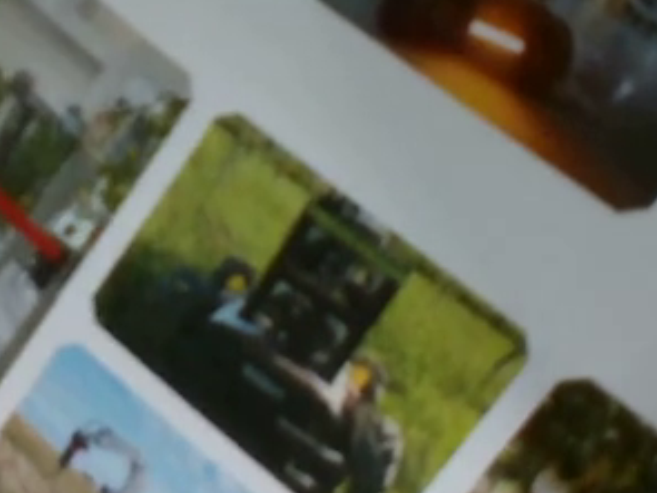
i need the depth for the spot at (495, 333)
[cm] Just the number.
12.7
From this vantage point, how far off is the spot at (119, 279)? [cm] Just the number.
14.2
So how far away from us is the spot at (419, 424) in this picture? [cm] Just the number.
12.9
